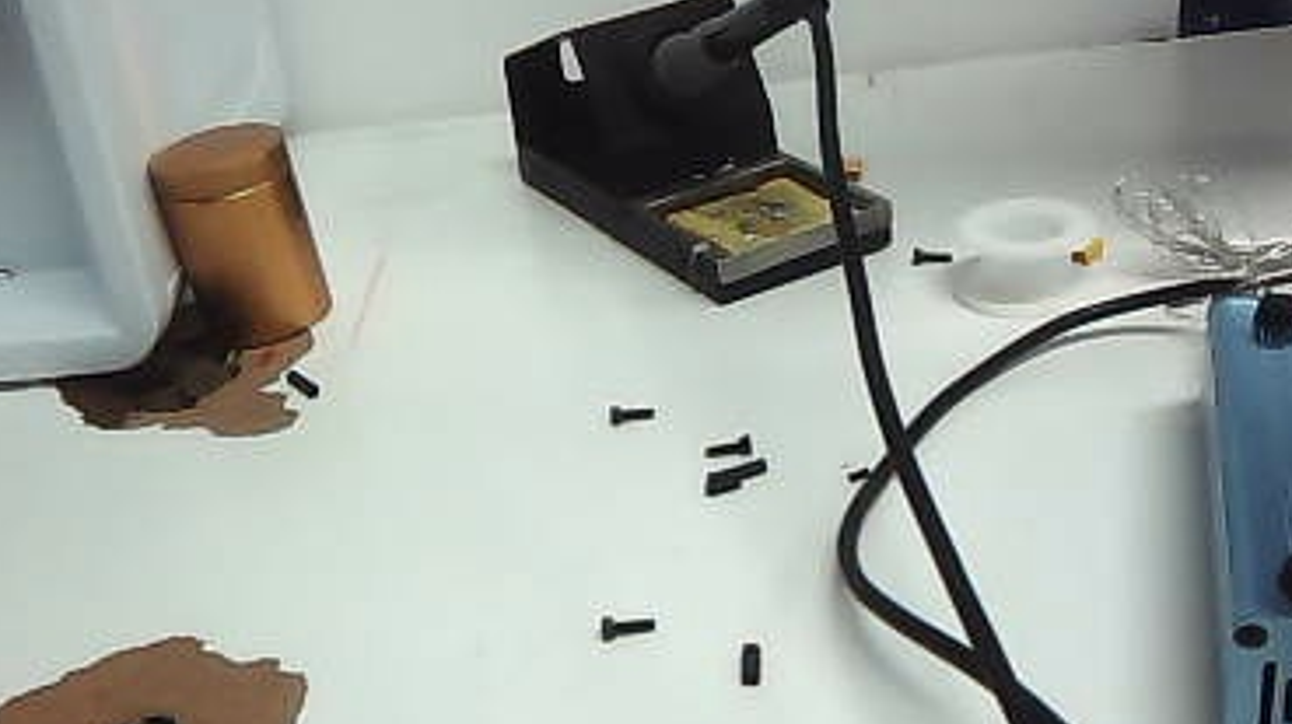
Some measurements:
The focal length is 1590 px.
Quick one: is the tape roll located at (1013, 246) under 2.8in wide? Reply YES or NO.

YES

